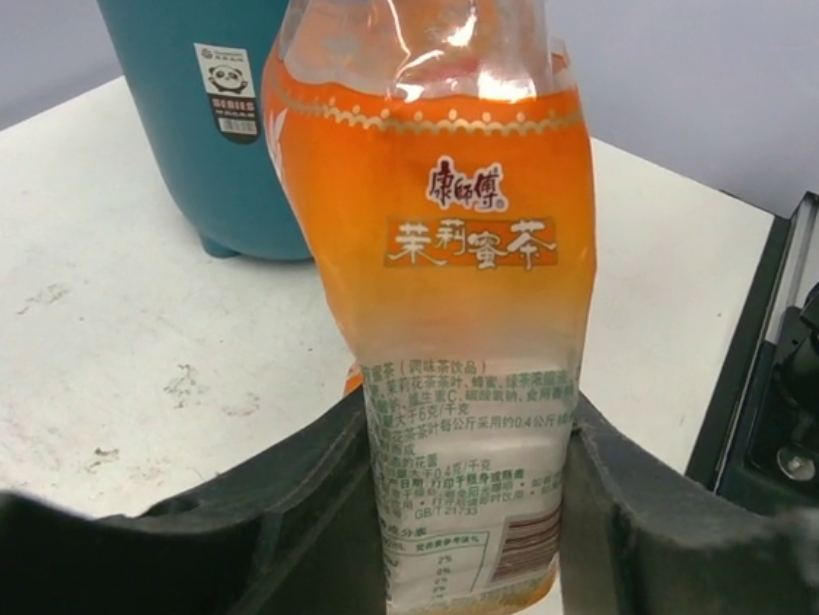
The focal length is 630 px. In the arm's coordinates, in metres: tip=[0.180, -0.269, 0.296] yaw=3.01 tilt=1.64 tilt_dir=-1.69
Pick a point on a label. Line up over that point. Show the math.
Label: pixel (226, 70)
Going straight down, the gripper lands at: (473, 389)
Error right in the image ≈ -0.149 m
Error up in the image ≈ 0.271 m
Image right, in the arm's axes = (cos(yaw), sin(yaw)) = (cos(3.01), sin(3.01)) = (-0.991, 0.131)
Image up, in the arm's axes = (-sin(yaw), cos(yaw)) = (-0.131, -0.991)
Move = error right × image right + error up × image up = -0.149 × (-0.991, 0.131) + 0.271 × (-0.131, -0.991) = (0.112, -0.288) m
Goal = tip + move = (0.180, -0.269) + (0.112, -0.288) = (0.292, -0.557) m
Length of the move = √(0.112² + (-0.288)²) = 0.309 m
Lined up before moving (within 0.02 m)? 0.309 ≥ 0.02, so no
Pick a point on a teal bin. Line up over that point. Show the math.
Teal bin: pixel (191, 10)
Going straight down, the gripper lands at: (473, 389)
Error right in the image ≈ -0.162 m
Error up in the image ≈ 0.268 m
Image right, in the arm's axes = (cos(yaw), sin(yaw)) = (cos(3.01), sin(3.01)) = (-0.991, 0.131)
Image up, in the arm's axes = (-sin(yaw), cos(yaw)) = (-0.131, -0.991)
Move = error right × image right + error up × image up = -0.162 × (-0.991, 0.131) + 0.268 × (-0.131, -0.991) = (0.125, -0.287) m
Goal = tip + move = (0.180, -0.269) + (0.125, -0.287) = (0.305, -0.556) m
Length of the move = √(0.125² + (-0.287)²) = 0.313 m
Lined up before moving (within 0.02 m)? 0.313 ≥ 0.02, so no
